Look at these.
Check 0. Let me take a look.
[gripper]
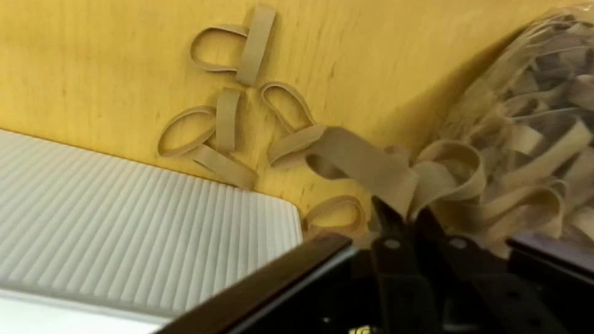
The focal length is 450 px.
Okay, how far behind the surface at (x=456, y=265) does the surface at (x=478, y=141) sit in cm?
14.0 cm.
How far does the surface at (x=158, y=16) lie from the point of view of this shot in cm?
30.1 cm.
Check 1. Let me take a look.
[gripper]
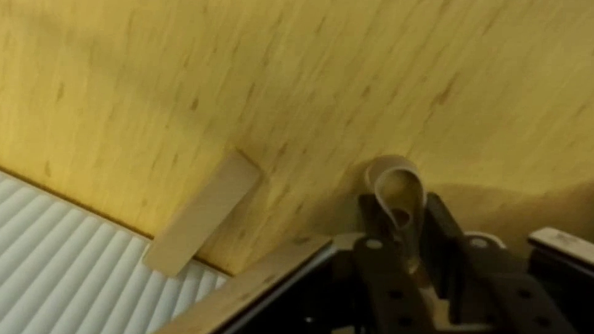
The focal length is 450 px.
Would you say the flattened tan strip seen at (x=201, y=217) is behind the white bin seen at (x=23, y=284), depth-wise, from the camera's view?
Yes.
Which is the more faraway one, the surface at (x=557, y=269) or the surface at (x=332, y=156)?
The surface at (x=332, y=156).
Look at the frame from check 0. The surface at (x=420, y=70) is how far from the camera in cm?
31.7 cm.
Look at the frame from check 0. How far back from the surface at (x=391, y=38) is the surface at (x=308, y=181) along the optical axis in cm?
5.2 cm.
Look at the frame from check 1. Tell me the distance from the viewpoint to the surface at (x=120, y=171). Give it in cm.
17.4 cm.
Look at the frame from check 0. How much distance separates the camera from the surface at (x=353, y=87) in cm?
32.3 cm.
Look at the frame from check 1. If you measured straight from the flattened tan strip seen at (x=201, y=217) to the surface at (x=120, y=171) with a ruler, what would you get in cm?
3.6 cm.
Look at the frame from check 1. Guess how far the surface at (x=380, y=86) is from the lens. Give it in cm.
14.5 cm.
